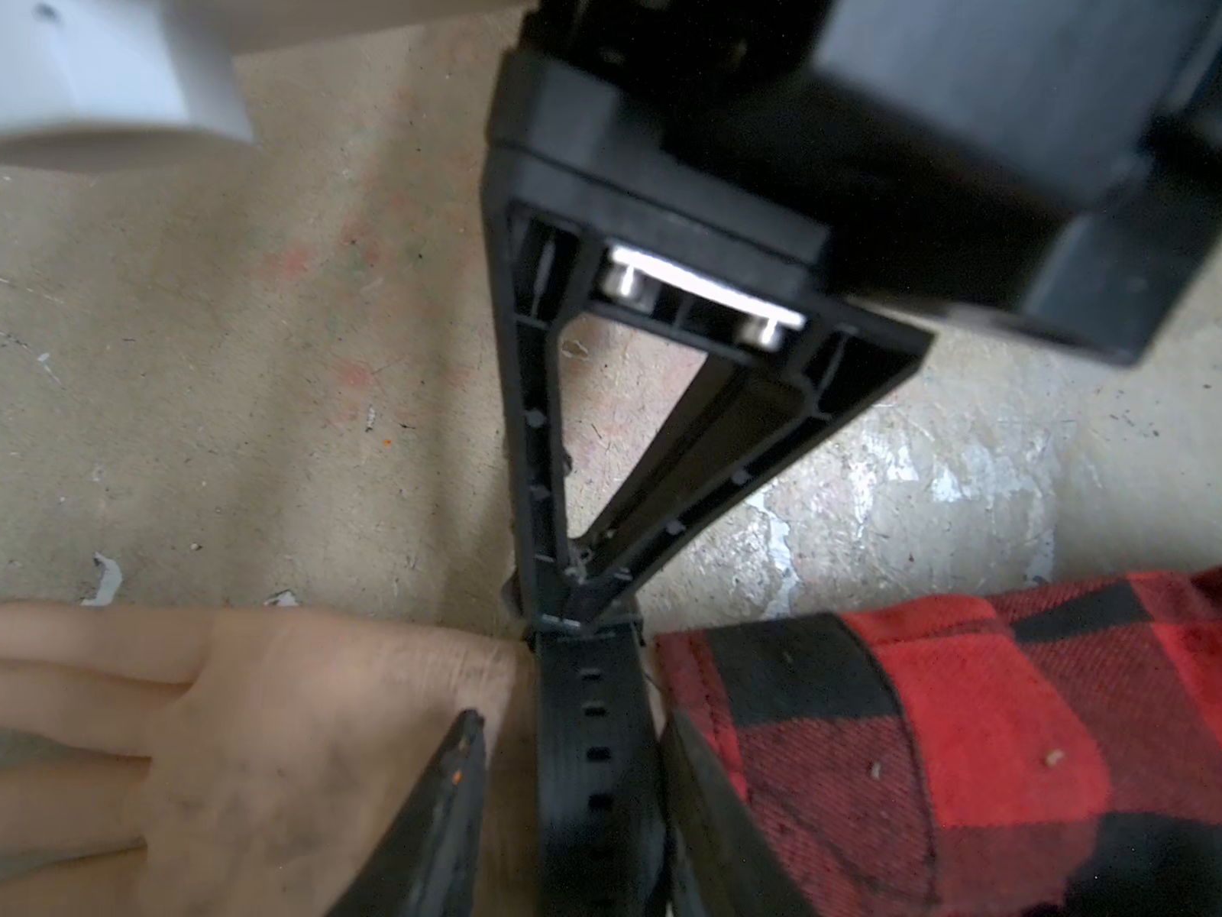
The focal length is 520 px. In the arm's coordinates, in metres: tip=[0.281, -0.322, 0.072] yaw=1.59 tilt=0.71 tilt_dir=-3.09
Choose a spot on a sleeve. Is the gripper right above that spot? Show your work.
Sleeve: pixel (1051, 750)
Spot straight below the gripper: (576, 741)
Offset right in the picture ≈ 0.084 m
Offset up in the picture ≈ -0.001 m
Picture right, in the arm's axes = (cos(yaw), sin(yaw)) = (cos(1.59), sin(1.59)) = (-0.019, 1.000)
Picture up, in the arm's axes = (-sin(yaw), cos(yaw)) = (-1.000, -0.019)
Move = offset right × picture right + offset up × picture up = 0.084 × (-0.019, 1.000) + (-0.001) × (-1.000, -0.019) = (-0.001, 0.084) m
New position = tip + move = (0.281, -0.322) + (-0.001, 0.084) = (0.280, -0.238) m
Distance to move = √((-0.001)² + 0.084²) = 0.084 m
Lined up (within 0.02 m)? 0.084 ≥ 0.02, so no
